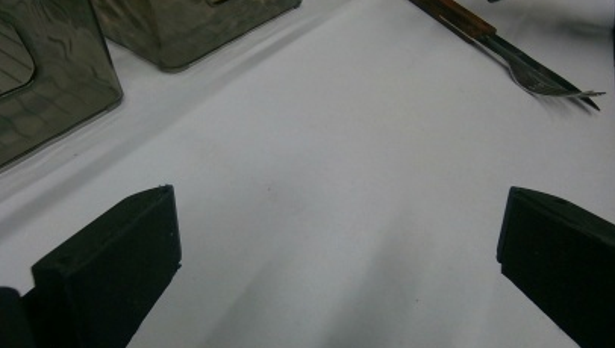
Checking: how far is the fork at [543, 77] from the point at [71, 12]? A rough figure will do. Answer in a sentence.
The Euclidean distance from the fork at [543, 77] to the point at [71, 12] measures 12 inches.
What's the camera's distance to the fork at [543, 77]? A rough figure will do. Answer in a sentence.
Relative to the camera, the fork at [543, 77] sits at a depth of 10 inches.
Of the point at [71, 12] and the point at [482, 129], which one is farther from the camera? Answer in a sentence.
Looking at the point at [482, 129] and the point at [71, 12], the one further back is the point at [482, 129].
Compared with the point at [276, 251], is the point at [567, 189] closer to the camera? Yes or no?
no
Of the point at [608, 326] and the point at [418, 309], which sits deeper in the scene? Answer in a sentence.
For the point at [608, 326] versus the point at [418, 309], the deeper object is the point at [418, 309].
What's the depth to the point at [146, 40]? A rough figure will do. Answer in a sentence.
In camera coordinates, the point at [146, 40] has a depth of 8 inches.
